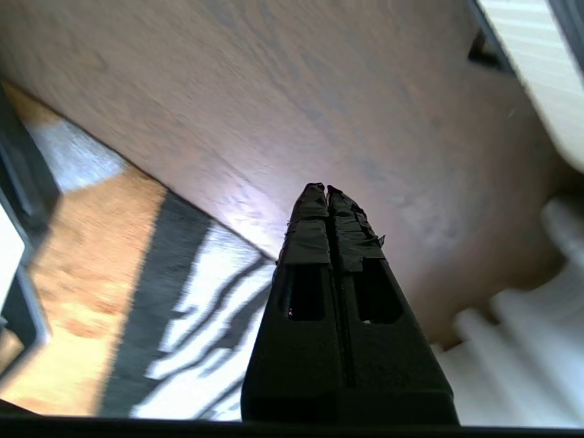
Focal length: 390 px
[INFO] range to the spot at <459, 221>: 72.8 centimeters
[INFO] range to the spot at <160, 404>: 81.2 centimeters
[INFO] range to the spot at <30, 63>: 48.0 centimeters
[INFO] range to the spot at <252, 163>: 59.6 centimeters
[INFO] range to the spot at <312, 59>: 53.5 centimeters
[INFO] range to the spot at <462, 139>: 63.8 centimeters
